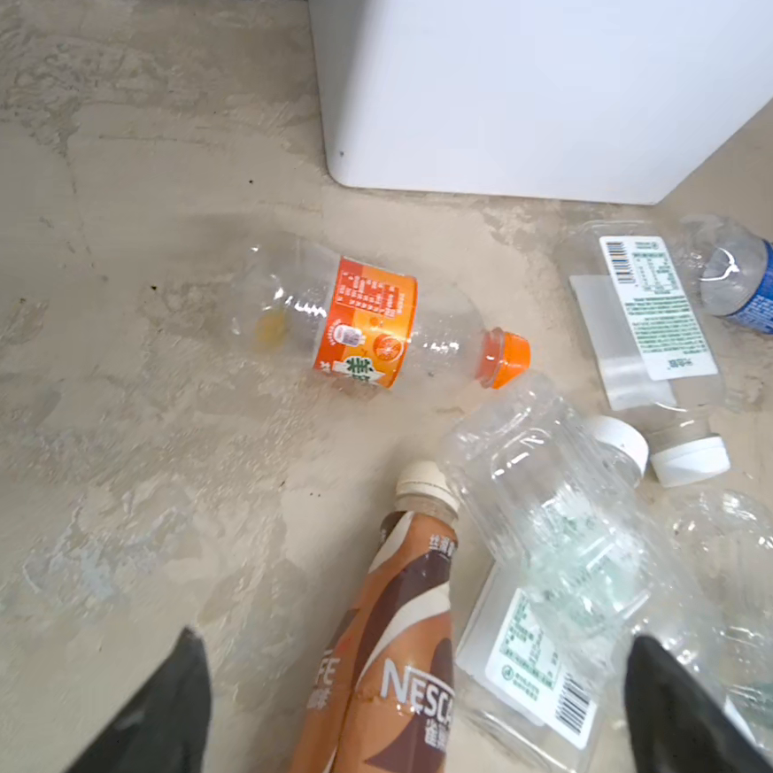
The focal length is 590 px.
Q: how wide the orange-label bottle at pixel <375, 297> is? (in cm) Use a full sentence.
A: To fit around the orange-label bottle at pixel <375, 297>, the fingers should spread 4.1 centimetres.
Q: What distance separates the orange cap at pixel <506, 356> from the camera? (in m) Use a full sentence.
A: In this image, the depth of the orange cap at pixel <506, 356> is roughly 0.316 metres.
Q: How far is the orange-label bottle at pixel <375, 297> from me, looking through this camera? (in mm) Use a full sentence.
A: Measured from the camera, the orange-label bottle at pixel <375, 297> is 287 millimetres away.
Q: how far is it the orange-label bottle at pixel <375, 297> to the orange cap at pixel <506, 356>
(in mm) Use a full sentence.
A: The direct distance between the orange-label bottle at pixel <375, 297> and the orange cap at pixel <506, 356> works out to 78 millimetres.
